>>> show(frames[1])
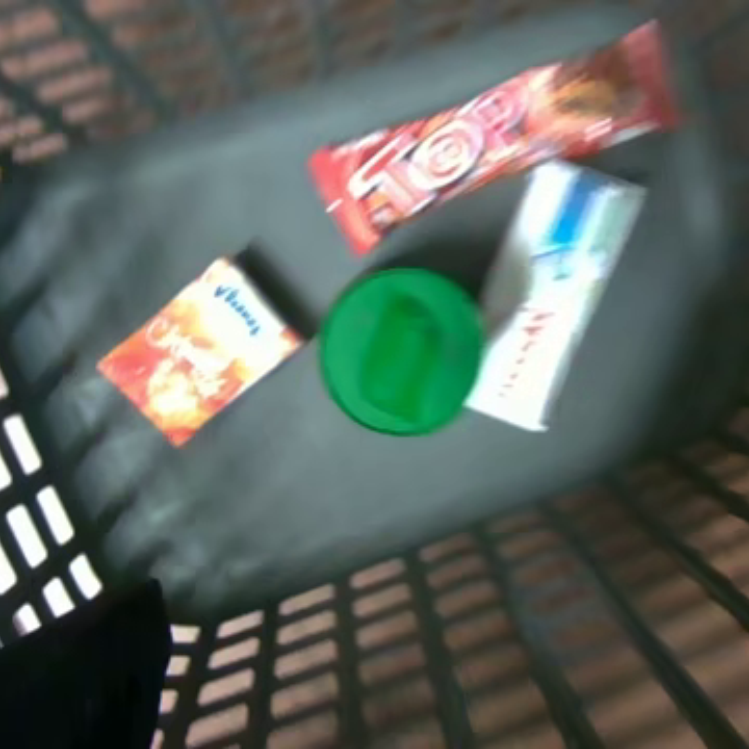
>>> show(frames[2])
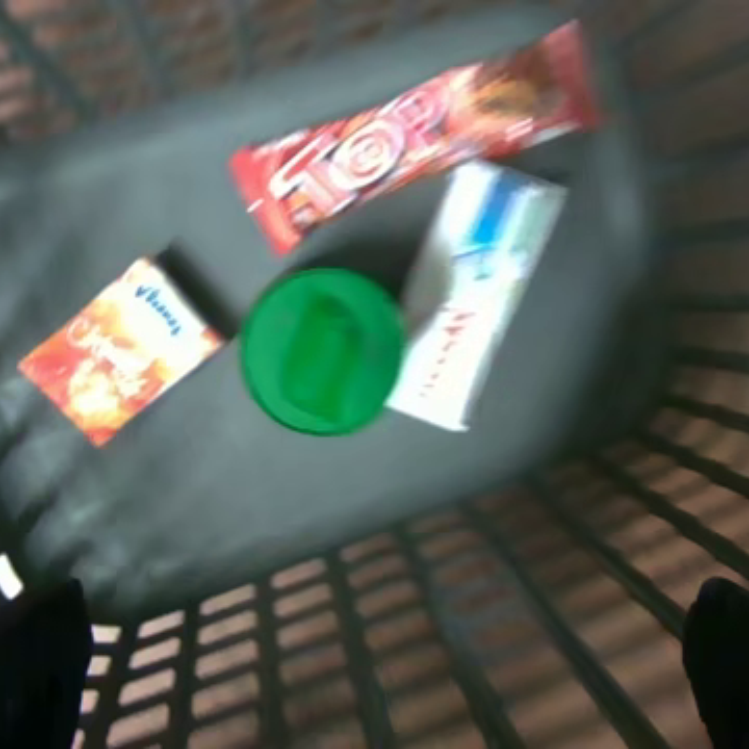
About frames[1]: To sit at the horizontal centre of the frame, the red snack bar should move left.
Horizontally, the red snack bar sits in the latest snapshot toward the right.
